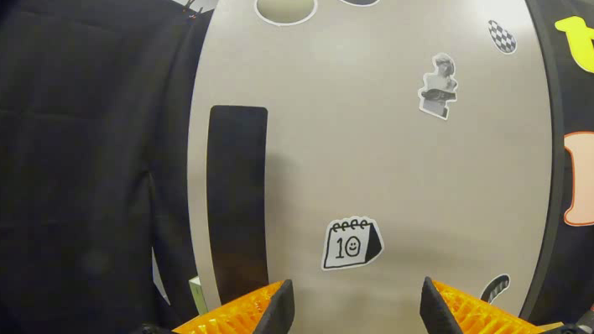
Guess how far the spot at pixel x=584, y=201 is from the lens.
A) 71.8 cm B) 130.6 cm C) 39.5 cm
C
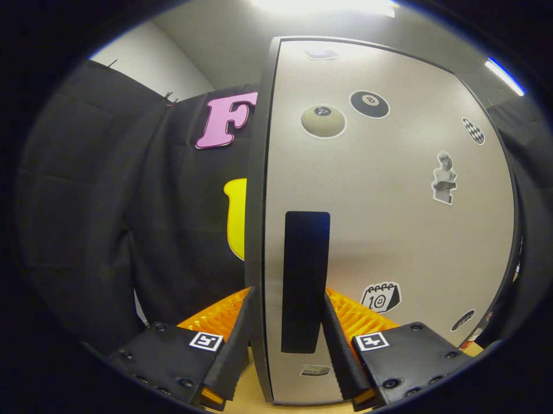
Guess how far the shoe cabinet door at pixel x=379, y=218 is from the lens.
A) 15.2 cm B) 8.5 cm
A
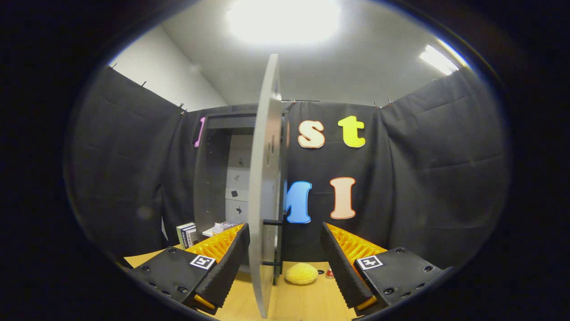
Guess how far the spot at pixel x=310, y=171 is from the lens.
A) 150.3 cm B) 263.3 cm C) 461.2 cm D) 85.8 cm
D
